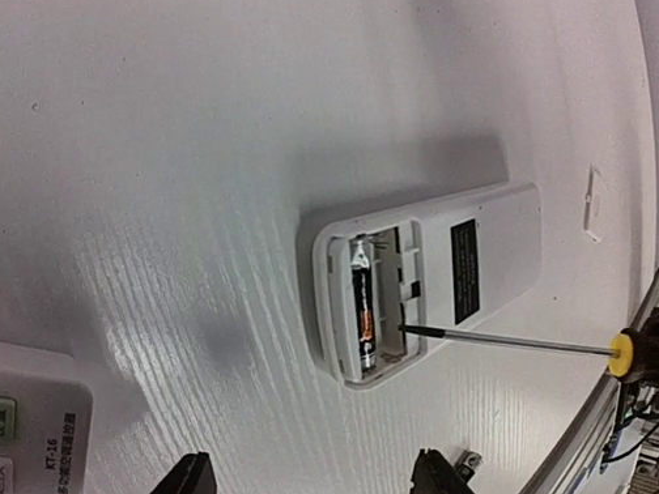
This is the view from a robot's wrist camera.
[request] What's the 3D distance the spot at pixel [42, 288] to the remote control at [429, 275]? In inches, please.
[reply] ~4.6 inches
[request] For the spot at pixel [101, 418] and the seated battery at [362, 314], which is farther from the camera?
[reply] the seated battery at [362, 314]
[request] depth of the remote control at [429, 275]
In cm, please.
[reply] ~14.8 centimeters
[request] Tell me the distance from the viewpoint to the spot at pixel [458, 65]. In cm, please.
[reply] ~17.9 centimeters
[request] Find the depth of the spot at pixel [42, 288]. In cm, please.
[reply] ~8.8 centimeters
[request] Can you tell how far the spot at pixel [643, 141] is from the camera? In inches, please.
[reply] ~17.6 inches
